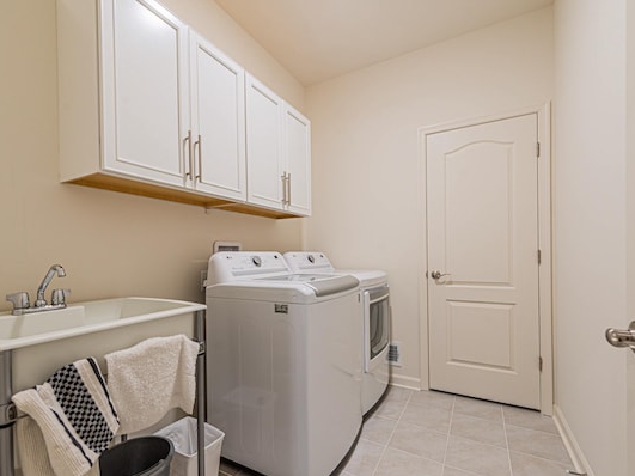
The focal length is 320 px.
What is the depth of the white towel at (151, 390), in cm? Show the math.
Edge pixels: (150, 338), (150, 428)
Actual span ≈ 27.5 cm
Apparent span = 428 - 338 = 90 px
Distance from the camera = focal length · actual span / apparent span = 320 · 27.5 / 90 = 97.8 cm
